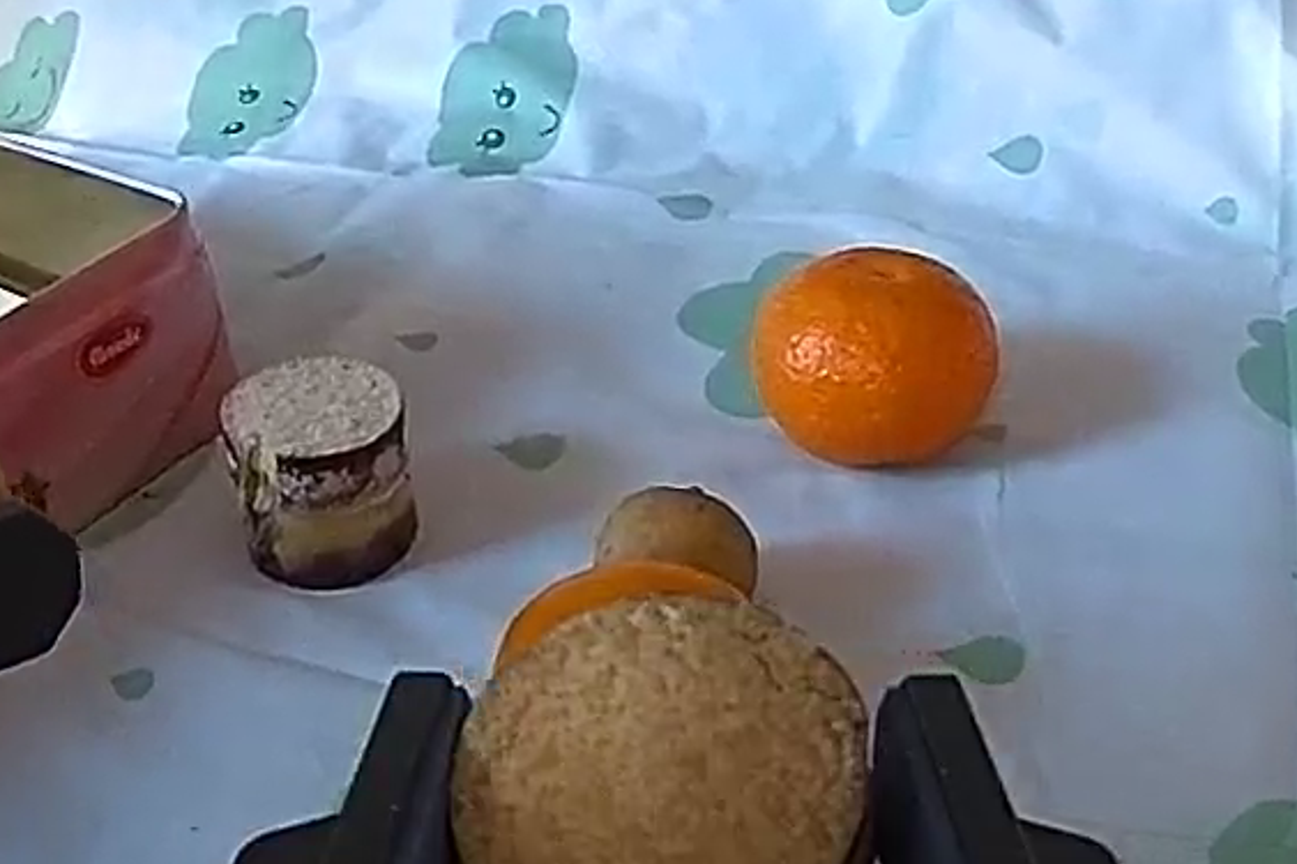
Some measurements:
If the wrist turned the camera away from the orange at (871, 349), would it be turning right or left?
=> left
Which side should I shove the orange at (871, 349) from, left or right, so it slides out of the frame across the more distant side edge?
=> right
